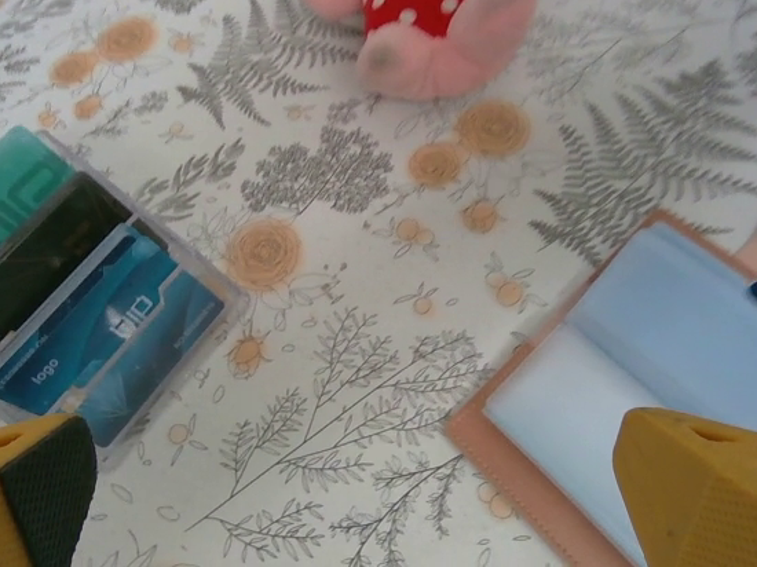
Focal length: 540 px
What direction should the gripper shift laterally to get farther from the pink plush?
Left.
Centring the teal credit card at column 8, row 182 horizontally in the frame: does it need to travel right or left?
Right.
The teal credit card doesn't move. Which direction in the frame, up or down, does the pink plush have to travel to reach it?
Down.
